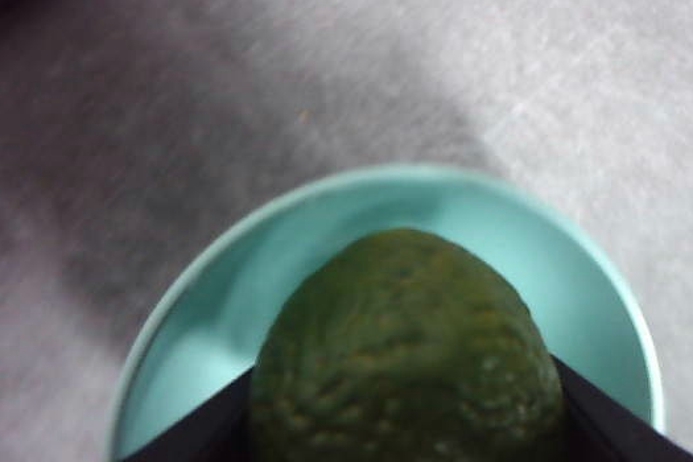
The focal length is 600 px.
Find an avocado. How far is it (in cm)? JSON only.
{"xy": [407, 420], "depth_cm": 8.0}
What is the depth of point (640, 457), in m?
0.082
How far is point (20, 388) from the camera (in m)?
0.161
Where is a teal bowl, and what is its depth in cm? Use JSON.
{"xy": [202, 335], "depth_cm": 15.8}
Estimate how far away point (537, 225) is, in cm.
16.4
